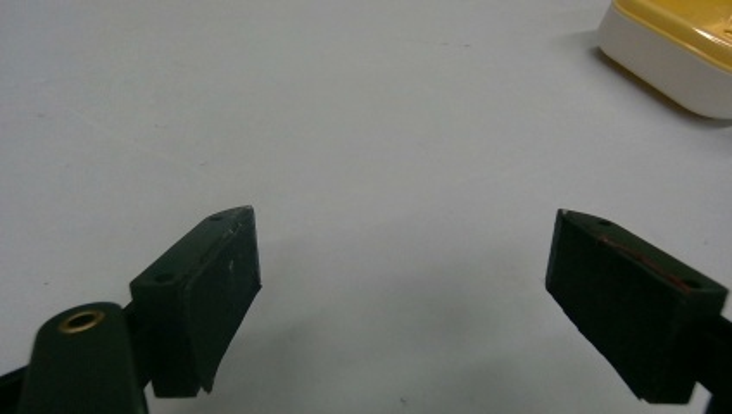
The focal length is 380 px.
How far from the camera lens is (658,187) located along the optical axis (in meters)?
0.204

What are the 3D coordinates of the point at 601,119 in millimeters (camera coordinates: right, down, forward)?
(153, -57, 242)

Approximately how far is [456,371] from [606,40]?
0.284 meters

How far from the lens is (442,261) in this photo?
0.163 metres

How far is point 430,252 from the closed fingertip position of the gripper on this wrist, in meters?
0.057

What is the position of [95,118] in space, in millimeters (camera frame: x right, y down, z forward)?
(-141, -46, 193)

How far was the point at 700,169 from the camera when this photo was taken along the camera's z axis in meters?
0.217

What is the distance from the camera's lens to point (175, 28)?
0.271 metres

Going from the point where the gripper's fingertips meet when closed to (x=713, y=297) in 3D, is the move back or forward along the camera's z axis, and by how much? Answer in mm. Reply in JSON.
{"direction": "back", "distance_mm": 51}

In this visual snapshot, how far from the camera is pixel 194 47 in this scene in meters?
0.256

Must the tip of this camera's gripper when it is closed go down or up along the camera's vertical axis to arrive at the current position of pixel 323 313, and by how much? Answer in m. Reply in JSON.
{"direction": "down", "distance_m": 0.033}

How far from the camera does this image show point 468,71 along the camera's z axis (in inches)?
10.48

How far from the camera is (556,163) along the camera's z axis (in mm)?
210

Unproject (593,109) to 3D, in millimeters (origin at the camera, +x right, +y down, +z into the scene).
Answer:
(152, -66, 249)

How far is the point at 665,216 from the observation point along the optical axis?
0.621 ft

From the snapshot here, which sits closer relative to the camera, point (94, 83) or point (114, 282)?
point (114, 282)

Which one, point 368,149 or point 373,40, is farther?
point 373,40

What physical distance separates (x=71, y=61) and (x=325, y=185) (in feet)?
0.588

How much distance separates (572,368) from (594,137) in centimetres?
15.1

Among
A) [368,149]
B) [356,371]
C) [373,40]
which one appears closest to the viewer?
[356,371]

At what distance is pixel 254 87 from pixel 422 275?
0.516 ft

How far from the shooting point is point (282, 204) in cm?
17.5

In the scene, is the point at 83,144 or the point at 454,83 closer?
the point at 83,144

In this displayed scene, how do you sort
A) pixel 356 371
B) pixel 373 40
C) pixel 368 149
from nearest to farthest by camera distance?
pixel 356 371
pixel 368 149
pixel 373 40

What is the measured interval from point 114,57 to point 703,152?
0.371 m

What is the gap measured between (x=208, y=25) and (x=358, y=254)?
22.8 cm

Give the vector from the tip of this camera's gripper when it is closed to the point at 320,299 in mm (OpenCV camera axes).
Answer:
(-28, 29, 34)
